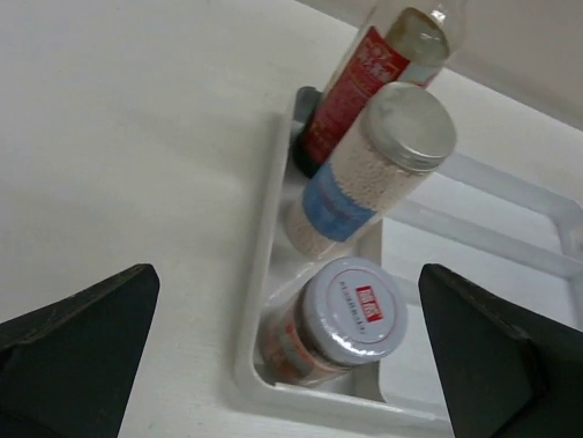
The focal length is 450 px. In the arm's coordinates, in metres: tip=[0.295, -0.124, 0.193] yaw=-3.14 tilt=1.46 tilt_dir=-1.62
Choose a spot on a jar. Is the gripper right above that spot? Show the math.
Jar: at (344, 323)
Going straight down, the gripper lands at: (180, 388)
Error right in the picture ≈ 0.068 m
Error up in the picture ≈ 0.021 m
Picture right, in the arm's axes = (cos(yaw), sin(yaw)) = (cos(-3.14), sin(-3.14)) = (-1.000, -0.002)
Picture up, in the arm's axes = (-sin(yaw), cos(yaw)) = (0.002, -1.000)
Move = error right * picture right + error up * picture up = 0.068 * (-1.000, -0.002) + 0.021 * (0.002, -1.000) = (-0.068, -0.021) m
Target = tip + move = (0.295, -0.124) + (-0.068, -0.021) = (0.227, -0.145) m
Length of the move = sqrt((-0.068)^2 + (-0.021)^2) = 0.071 m
Lined up (within 0.02 m)? 0.071 >= 0.02, so no
